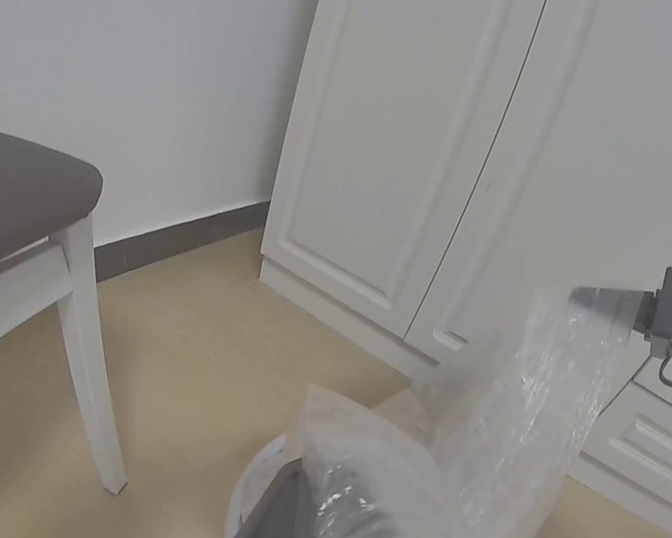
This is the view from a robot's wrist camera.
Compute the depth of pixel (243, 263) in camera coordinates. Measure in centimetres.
Roughly 100.7 cm.
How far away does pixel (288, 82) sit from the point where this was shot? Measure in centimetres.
Roughly 98.4 cm.
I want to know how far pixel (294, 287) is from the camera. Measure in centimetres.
Roughly 89.0 cm.
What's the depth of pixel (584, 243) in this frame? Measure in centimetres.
Roughly 52.4 cm.
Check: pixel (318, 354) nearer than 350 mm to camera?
Nope.
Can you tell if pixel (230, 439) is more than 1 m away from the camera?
Nope.
